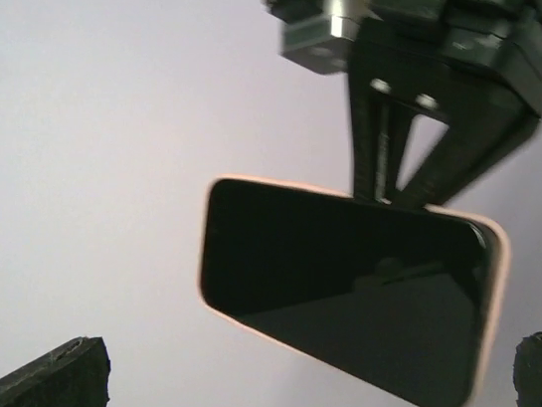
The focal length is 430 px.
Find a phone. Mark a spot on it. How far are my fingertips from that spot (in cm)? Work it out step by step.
Where the fingertips would meet: at (310, 359), depth ≈ 9.5 cm
Phone: at (360, 280), depth ≈ 17.6 cm
Forward = object depth - fingertip depth = 17.6 - 9.5 = 8.1 cm
Right of the fingertips ≈ 2.2 cm
Down from the fingertips ≈ -0.3 cm
Straight-line distance = √(forward² + right² + down²) = √(8.1² + 2.2² + (-0.3)²) = 8.4 cm
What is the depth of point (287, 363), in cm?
43.8
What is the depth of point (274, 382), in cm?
43.3
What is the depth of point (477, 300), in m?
0.150
